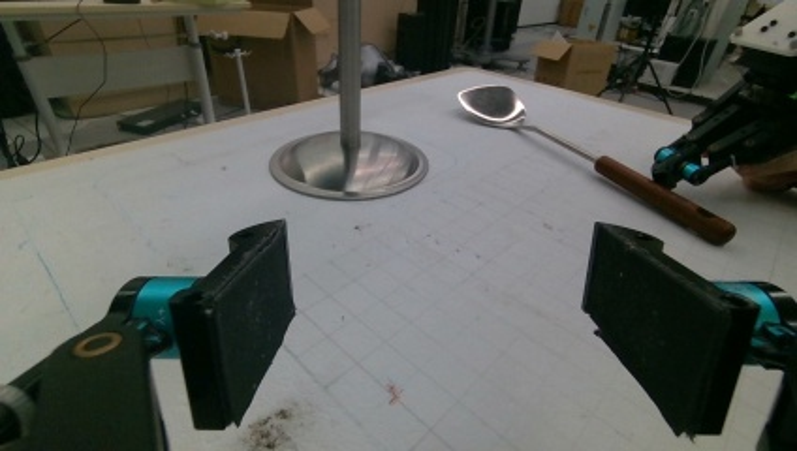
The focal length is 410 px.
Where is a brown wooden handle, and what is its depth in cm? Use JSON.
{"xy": [679, 209], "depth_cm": 32.8}
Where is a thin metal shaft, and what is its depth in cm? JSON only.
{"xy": [350, 40], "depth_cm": 33.0}
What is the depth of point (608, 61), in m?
2.74
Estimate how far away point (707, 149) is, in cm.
34.2
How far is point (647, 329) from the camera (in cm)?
7.7
